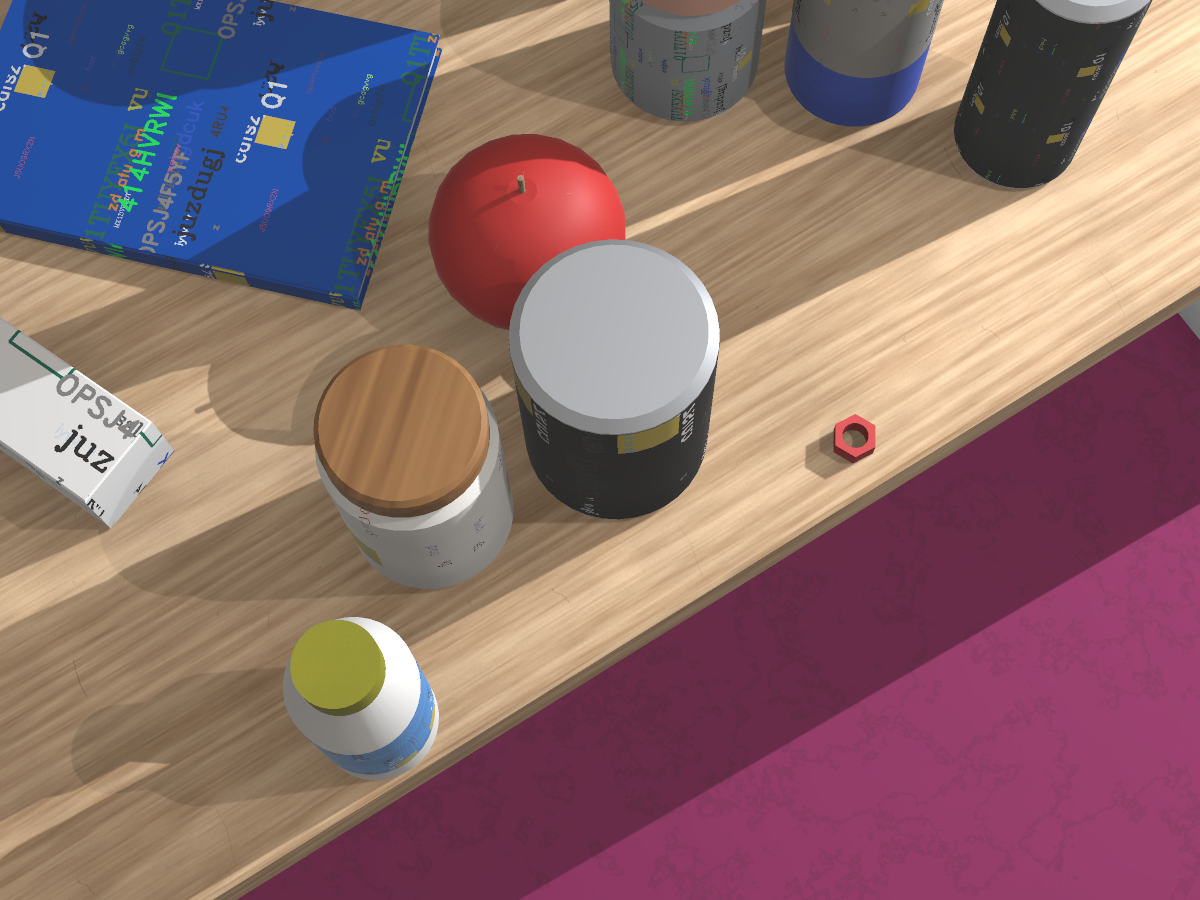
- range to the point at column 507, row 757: 1577 mm.
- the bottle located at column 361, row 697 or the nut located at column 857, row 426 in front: The bottle.
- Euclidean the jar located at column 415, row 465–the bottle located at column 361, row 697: 80 mm.
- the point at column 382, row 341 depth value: 714 mm.
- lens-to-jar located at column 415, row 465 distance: 582 mm.
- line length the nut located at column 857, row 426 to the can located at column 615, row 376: 145 mm.
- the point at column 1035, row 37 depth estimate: 629 mm.
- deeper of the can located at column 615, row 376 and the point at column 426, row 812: The point at column 426, row 812.
